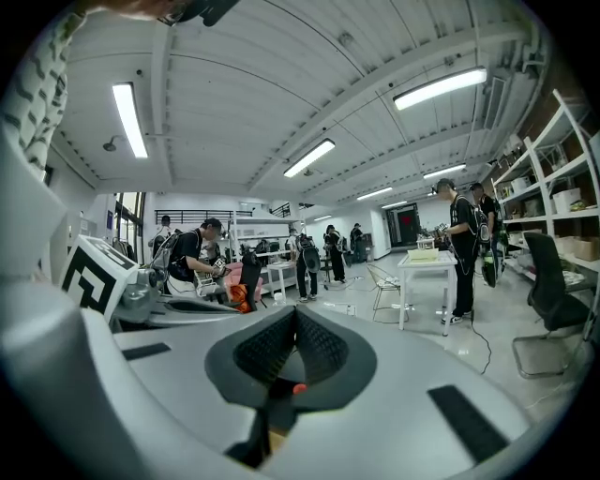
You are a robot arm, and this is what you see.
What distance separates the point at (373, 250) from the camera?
Roughly 454 centimeters from the viewpoint.
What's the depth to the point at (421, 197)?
The point at (421, 197) sits about 404 centimeters away.
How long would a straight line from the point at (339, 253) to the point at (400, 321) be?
Roughly 233 centimeters.
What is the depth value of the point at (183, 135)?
That's 149 centimeters.
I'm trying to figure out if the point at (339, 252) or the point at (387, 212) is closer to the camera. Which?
The nearer one is the point at (339, 252).
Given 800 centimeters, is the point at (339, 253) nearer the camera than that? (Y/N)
Y
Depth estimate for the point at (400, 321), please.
Looks like 126 centimeters.
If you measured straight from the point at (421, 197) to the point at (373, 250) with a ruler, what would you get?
Around 265 centimeters.
